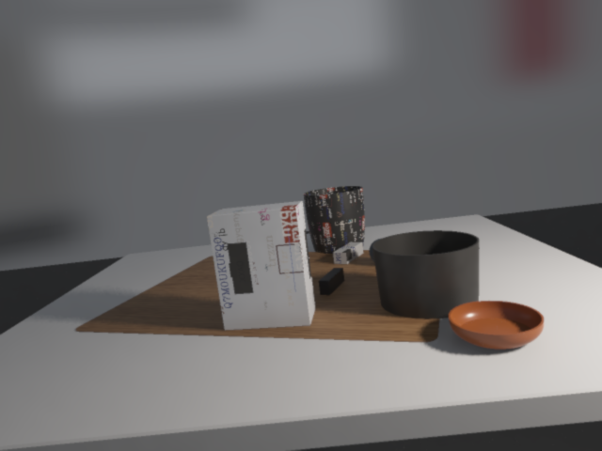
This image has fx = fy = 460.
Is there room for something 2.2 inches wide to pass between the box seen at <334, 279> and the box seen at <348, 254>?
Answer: Yes.
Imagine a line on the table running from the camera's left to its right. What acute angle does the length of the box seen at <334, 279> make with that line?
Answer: 66 deg.
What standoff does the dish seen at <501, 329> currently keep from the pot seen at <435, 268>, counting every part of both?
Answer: 0.7 inches.
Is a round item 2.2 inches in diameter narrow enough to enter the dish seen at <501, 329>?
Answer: Yes.
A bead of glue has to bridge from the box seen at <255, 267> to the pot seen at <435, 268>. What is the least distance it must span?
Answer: 3.1 inches.
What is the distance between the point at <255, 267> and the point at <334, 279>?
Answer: 6.1 inches.
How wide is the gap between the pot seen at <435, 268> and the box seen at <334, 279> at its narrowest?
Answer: 2.9 inches.
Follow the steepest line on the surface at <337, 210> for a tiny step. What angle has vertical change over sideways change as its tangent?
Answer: 89 deg.
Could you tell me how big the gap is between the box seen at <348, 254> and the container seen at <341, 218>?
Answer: 0.4 inches.
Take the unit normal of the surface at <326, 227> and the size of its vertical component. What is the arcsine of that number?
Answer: 4 deg.
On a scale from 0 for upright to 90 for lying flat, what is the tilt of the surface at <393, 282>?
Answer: 3 deg.
